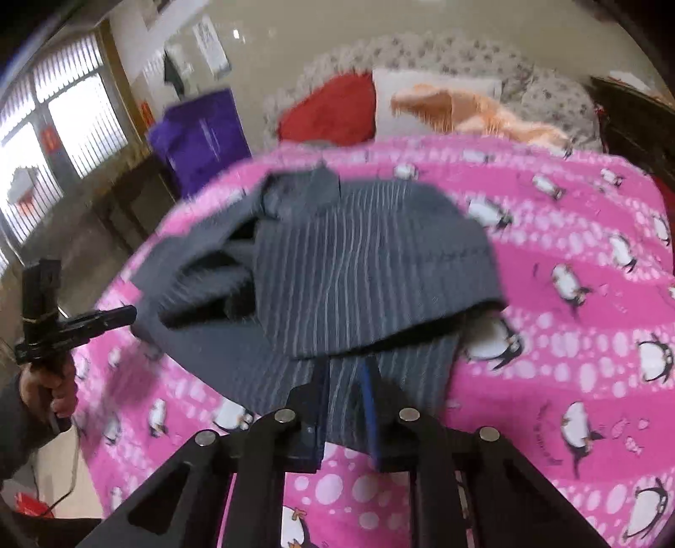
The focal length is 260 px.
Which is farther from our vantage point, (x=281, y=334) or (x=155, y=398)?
(x=155, y=398)

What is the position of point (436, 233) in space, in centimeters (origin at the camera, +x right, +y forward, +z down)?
(6.2, 15.4, -4.1)

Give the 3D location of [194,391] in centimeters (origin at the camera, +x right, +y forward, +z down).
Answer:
(-14.0, 21.1, 8.9)

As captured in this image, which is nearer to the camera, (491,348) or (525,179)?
(491,348)

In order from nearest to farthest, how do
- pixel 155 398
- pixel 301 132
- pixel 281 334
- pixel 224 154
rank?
pixel 281 334
pixel 155 398
pixel 224 154
pixel 301 132

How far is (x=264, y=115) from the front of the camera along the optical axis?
92.0 centimetres

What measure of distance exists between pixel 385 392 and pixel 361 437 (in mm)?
56

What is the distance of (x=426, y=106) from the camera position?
499mm

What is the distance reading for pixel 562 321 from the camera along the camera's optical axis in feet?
0.53

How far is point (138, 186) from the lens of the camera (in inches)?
50.08

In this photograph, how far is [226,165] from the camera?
0.67 metres

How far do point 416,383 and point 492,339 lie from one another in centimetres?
9.1

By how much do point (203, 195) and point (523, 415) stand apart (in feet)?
1.98

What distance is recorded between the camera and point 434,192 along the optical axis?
224 millimetres

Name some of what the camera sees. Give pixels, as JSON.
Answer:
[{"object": "blanket", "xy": [570, 337]}, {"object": "window", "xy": [51, 139]}]

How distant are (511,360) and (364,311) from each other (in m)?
0.12

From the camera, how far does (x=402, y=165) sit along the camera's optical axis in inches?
12.66

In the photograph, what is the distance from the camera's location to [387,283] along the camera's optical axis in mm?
146
